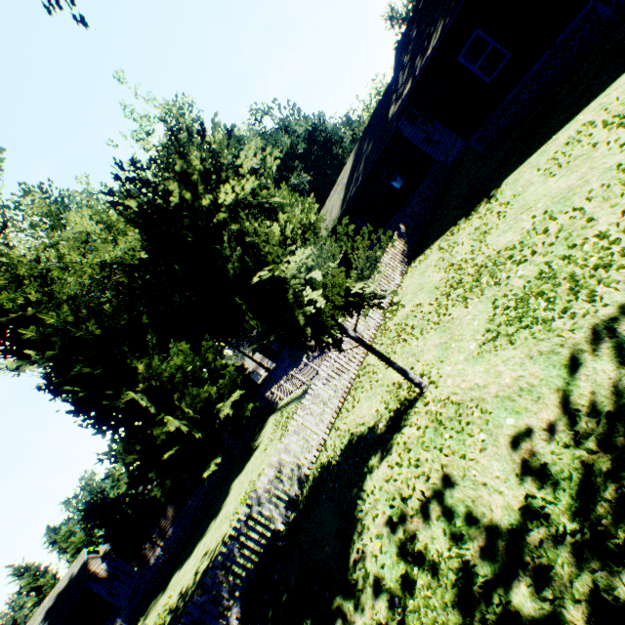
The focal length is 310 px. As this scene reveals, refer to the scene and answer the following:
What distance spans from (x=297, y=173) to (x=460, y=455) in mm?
33348

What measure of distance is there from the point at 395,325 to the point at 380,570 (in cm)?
728

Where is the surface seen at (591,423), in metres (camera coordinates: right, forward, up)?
(3.17, 3.55, -1.26)

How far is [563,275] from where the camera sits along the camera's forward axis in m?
4.96

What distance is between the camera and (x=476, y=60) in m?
18.3

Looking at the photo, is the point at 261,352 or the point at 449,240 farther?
the point at 261,352

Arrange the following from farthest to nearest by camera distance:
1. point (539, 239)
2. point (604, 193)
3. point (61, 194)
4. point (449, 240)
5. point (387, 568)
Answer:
point (61, 194)
point (449, 240)
point (539, 239)
point (604, 193)
point (387, 568)

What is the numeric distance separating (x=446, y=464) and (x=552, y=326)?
261 cm

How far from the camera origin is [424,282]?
1102 cm

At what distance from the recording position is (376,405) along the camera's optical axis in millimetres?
8250

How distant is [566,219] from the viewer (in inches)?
229

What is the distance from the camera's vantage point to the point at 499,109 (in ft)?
41.4

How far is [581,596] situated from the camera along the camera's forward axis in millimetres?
2707

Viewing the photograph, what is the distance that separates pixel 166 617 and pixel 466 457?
17999mm

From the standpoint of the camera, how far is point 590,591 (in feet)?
8.72

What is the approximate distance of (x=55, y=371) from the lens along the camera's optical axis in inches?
758

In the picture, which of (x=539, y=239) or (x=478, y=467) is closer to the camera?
(x=478, y=467)

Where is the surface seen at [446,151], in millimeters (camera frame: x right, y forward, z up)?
(8412, 19578, 10064)

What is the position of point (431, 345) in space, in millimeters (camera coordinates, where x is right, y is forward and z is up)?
(2882, 7590, -795)

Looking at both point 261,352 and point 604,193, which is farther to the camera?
point 261,352

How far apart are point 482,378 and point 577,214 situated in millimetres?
3477

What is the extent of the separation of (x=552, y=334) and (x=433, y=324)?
149 inches

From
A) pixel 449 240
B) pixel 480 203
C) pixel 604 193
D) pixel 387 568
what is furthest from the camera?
pixel 449 240
